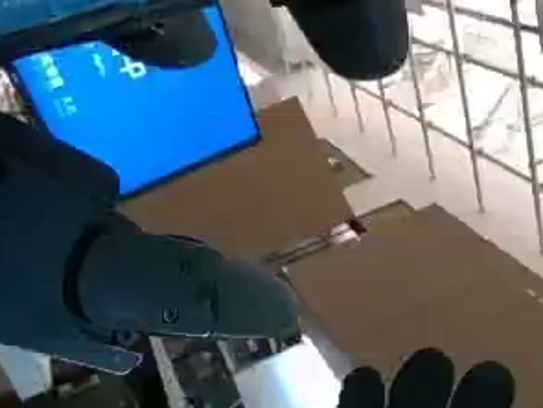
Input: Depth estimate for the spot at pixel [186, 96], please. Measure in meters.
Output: 1.251
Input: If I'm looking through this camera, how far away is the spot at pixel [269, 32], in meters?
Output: 5.221
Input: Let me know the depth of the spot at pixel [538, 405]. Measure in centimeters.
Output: 248.1
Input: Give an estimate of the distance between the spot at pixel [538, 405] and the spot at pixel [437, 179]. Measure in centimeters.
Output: 209.2
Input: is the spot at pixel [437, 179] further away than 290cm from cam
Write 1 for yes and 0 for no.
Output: 1
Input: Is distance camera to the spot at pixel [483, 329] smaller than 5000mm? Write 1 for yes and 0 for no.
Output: 1
